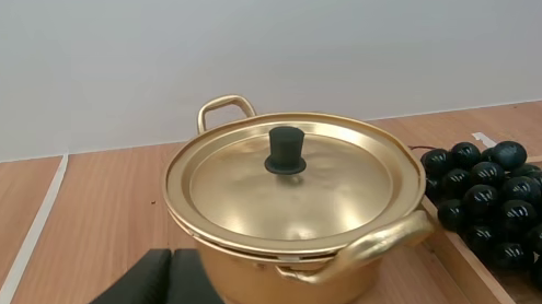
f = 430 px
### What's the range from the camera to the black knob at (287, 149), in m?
0.271 meters

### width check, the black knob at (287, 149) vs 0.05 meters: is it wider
no

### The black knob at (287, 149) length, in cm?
3.2 centimeters

